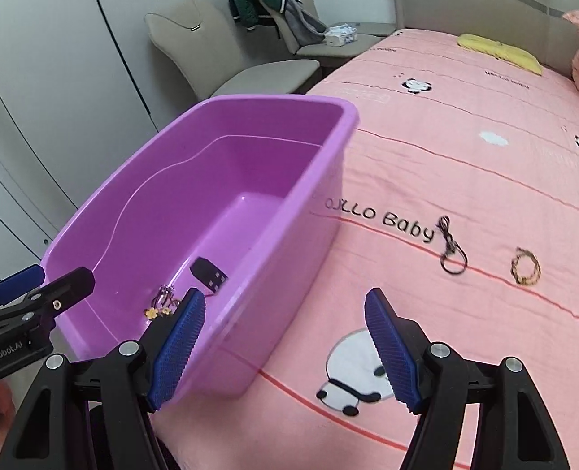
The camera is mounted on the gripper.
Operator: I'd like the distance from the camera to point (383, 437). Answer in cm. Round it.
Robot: 22
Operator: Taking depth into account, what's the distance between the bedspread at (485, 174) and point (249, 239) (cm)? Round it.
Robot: 45
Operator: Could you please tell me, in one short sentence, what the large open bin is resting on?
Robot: The bin is resting on a patterned fabric cover.
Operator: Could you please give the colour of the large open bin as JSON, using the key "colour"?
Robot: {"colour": "purple"}
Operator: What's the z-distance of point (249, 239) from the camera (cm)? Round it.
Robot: 42
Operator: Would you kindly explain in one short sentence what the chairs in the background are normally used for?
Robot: Chairs are normally used for sitting on.
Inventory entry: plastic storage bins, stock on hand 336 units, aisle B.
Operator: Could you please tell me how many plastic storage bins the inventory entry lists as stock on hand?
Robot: 336 units
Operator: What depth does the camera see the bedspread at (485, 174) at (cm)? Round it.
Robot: 42
